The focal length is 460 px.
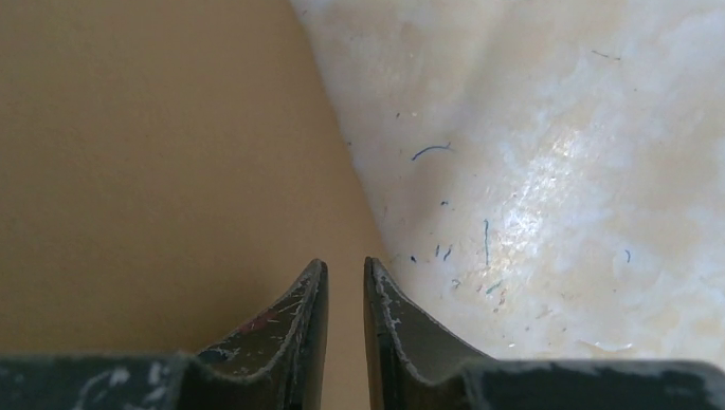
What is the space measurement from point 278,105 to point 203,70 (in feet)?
0.130

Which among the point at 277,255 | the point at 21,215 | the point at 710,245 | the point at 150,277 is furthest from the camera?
the point at 710,245

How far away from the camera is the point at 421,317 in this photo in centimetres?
9.6

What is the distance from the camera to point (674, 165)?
0.665 feet

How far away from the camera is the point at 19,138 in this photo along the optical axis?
0.308 ft

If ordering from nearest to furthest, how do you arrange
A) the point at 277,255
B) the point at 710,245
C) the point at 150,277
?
the point at 150,277, the point at 277,255, the point at 710,245

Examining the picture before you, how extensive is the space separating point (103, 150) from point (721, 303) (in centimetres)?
26.4

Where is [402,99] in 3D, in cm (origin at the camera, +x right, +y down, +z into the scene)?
(1.9, -5.0, 22.0)

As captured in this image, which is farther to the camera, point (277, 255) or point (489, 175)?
point (489, 175)

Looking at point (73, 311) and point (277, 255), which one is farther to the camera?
point (277, 255)

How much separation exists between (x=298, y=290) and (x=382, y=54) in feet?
0.460

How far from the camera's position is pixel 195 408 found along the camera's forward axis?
3.4 cm

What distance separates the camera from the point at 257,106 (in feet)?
0.563

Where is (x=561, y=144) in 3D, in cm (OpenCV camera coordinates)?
(9.1, -2.8, 21.0)

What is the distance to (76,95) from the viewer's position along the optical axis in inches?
4.28

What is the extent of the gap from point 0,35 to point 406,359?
10.8 centimetres

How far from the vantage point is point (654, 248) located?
0.216 meters

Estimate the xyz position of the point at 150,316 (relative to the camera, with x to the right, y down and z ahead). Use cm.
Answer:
(-5.0, 2.7, 10.8)

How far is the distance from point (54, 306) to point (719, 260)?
25.7 cm

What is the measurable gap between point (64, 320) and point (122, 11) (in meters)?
0.087

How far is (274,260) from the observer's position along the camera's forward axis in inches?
6.06

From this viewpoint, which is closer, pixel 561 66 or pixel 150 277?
pixel 150 277

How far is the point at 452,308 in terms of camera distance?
0.248 m
